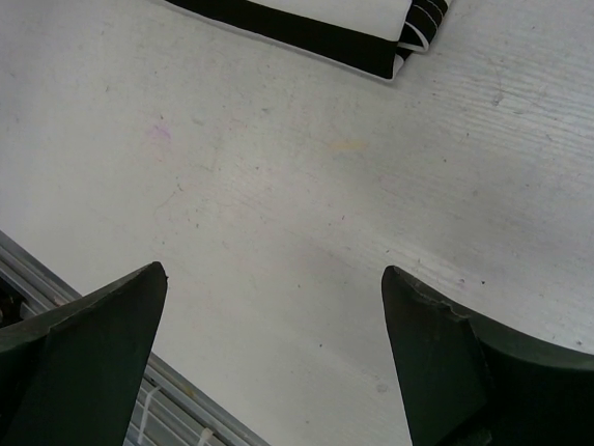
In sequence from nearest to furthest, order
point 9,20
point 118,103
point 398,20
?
1. point 398,20
2. point 118,103
3. point 9,20

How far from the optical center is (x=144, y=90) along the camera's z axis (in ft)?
1.061

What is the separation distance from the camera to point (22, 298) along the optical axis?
0.464m

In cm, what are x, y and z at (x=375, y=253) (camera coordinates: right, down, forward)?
(4.9, 1.9, 25.3)

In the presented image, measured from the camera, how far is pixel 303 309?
11.14 inches

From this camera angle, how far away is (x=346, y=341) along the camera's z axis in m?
0.271

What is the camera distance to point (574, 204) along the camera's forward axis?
7.96 inches

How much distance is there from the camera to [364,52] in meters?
0.219

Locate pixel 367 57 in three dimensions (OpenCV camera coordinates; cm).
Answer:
(3.8, -8.9, 22.0)

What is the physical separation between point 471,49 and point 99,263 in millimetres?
351

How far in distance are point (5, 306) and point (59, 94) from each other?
0.264 metres

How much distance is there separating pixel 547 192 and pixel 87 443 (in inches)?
8.68

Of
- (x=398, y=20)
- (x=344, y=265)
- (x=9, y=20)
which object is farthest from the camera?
(x=9, y=20)

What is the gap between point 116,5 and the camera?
1.065 feet

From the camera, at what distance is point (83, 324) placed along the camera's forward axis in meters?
0.090

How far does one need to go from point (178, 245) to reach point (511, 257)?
239mm

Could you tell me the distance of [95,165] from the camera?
1.192ft

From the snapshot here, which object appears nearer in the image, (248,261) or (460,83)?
(460,83)

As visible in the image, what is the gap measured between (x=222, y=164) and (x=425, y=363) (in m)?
0.227

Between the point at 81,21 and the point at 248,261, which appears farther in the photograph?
the point at 81,21

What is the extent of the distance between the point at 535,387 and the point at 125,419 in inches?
4.18

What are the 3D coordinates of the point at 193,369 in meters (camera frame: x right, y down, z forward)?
(-0.088, 0.125, 0.341)
